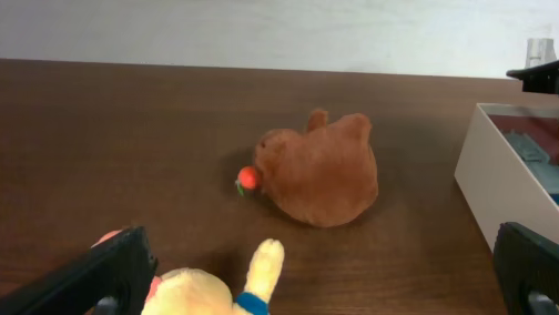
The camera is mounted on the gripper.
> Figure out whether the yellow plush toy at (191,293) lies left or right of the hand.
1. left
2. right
1.
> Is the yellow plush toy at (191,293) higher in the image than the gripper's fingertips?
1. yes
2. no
2.
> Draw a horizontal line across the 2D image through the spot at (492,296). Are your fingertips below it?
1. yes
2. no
2.
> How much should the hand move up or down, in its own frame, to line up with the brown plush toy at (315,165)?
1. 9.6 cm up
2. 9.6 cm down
2.
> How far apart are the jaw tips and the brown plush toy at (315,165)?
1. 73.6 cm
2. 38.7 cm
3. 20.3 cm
3.
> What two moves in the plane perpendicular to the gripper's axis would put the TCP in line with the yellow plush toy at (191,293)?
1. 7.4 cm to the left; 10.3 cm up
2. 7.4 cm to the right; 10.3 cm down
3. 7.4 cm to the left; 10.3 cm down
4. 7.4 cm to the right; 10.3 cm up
3.
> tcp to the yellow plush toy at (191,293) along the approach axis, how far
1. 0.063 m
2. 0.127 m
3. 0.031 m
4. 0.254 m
1.
